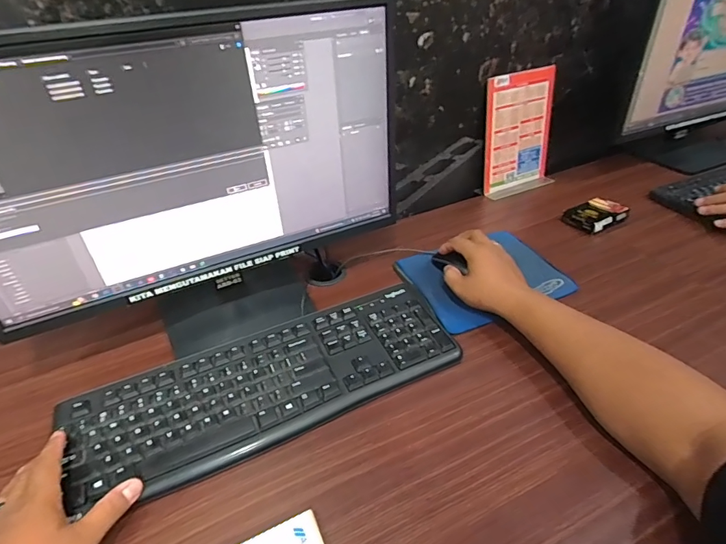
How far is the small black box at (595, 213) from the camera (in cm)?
76.0
